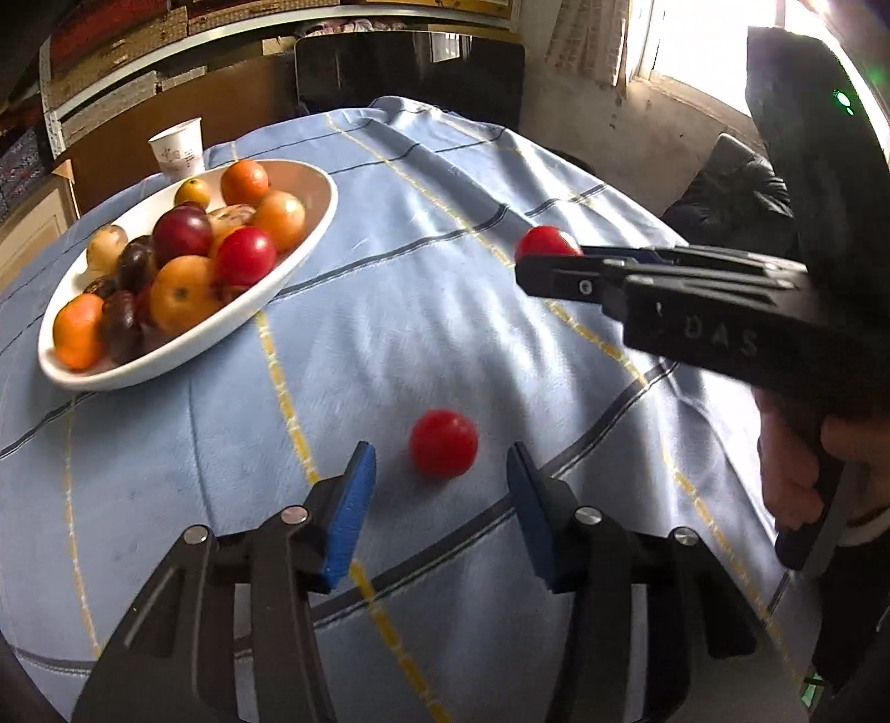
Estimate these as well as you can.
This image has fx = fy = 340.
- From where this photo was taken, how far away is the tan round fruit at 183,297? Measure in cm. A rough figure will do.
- 12 cm
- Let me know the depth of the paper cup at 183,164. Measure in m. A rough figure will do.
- 0.27 m
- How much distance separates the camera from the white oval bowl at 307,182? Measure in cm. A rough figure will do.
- 23 cm
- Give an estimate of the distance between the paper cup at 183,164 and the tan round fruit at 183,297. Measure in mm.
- 322 mm
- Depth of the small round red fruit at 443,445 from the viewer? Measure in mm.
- 119 mm
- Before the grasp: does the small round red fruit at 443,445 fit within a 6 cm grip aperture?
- yes
